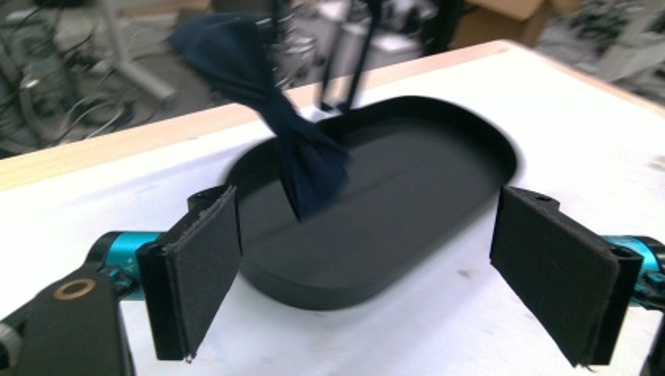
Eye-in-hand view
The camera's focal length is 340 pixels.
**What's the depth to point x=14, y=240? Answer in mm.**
about 229 mm

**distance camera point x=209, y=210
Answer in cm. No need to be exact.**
about 8 cm

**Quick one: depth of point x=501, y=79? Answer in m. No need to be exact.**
about 0.53 m

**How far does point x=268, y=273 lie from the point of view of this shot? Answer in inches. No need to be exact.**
about 8 in

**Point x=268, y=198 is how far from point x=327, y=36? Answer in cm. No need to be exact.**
about 233 cm

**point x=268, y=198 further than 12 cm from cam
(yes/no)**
yes

